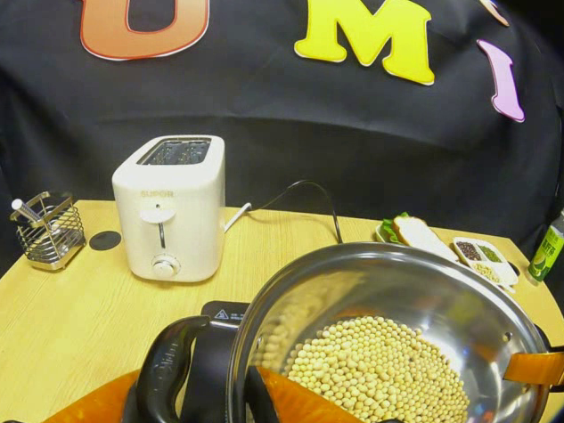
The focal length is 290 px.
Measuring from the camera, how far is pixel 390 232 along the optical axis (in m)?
0.48

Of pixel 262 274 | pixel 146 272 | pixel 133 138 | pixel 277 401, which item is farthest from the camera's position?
pixel 133 138

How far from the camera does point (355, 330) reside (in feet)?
0.69

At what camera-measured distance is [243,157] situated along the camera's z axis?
55.1cm

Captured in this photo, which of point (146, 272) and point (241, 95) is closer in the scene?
point (146, 272)

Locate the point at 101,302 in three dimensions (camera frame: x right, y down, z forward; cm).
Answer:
(-20.6, 11.7, 26.4)

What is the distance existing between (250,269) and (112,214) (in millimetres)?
284

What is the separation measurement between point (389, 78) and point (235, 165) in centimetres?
40.7

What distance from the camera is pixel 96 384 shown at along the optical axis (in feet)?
0.56

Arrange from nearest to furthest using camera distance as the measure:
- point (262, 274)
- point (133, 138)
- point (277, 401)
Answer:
point (277, 401), point (262, 274), point (133, 138)

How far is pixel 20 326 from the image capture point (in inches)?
7.63

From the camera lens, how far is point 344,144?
1.880ft

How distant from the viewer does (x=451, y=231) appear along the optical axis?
22.77 inches

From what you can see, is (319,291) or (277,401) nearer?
(277,401)

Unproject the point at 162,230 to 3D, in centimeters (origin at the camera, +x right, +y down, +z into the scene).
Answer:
(-12.1, 2.0, 27.1)

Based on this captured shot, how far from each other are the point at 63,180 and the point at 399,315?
0.66m

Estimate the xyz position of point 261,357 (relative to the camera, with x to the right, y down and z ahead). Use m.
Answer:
(-0.008, 0.100, 0.153)

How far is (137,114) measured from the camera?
46.5 cm

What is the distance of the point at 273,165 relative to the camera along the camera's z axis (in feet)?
1.87

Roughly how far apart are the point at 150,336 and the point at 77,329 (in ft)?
0.28

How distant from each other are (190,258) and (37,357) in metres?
0.22

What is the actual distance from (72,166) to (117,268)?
332 mm

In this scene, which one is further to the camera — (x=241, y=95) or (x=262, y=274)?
(x=241, y=95)
